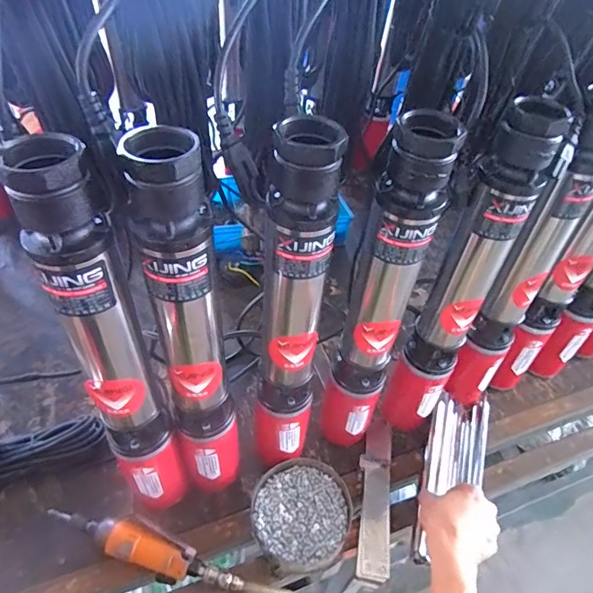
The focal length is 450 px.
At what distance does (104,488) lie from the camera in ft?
2.195

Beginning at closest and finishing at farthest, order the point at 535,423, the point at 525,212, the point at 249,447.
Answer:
the point at 525,212 → the point at 249,447 → the point at 535,423

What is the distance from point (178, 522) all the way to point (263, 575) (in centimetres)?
14.0

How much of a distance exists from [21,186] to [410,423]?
25.16 inches

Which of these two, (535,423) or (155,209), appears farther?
(535,423)

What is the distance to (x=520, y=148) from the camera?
41.7 cm

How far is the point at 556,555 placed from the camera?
1465 millimetres

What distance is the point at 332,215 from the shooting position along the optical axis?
1.236 ft

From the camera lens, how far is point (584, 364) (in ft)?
2.935

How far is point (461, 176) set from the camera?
462 millimetres

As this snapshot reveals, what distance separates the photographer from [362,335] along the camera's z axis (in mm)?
526

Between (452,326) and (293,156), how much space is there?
1.135 feet

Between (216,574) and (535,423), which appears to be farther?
(535,423)

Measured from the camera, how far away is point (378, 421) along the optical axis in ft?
2.454

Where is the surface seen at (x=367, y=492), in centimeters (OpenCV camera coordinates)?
(10.8, 29.5, 67.8)

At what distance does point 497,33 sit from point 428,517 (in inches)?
22.08

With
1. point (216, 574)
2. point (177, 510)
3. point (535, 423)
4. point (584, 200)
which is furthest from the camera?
point (535, 423)

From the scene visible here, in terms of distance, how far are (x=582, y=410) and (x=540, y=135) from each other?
0.626 metres

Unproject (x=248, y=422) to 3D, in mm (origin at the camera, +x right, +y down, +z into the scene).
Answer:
(-80, 209, 747)

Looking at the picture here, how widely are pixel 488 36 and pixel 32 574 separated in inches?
33.74

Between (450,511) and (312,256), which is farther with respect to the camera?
(450,511)

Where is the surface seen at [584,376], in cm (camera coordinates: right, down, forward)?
(55.9, 15.5, 87.3)

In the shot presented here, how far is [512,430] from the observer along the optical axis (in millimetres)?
782
